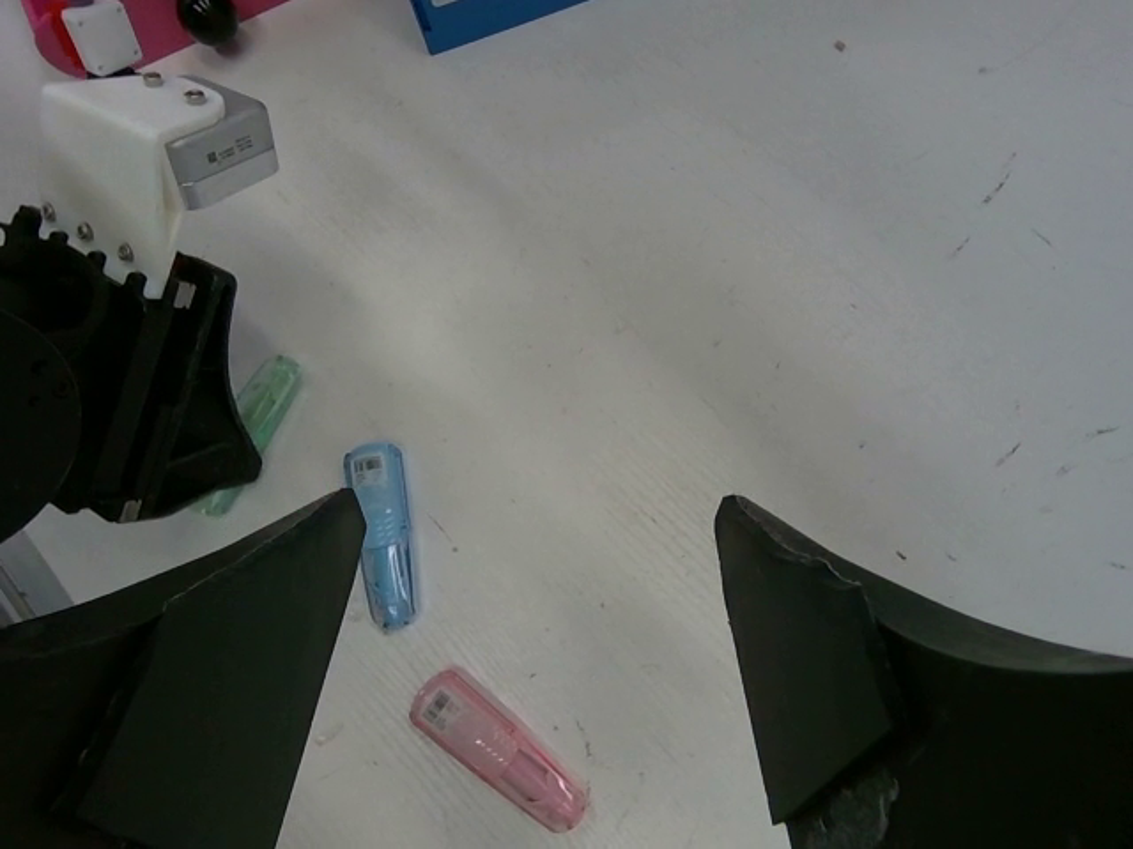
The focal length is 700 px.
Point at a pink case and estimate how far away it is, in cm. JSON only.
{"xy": [496, 749], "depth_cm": 29.0}
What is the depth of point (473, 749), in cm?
29.0
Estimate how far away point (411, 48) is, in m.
0.387
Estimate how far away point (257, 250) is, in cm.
36.7
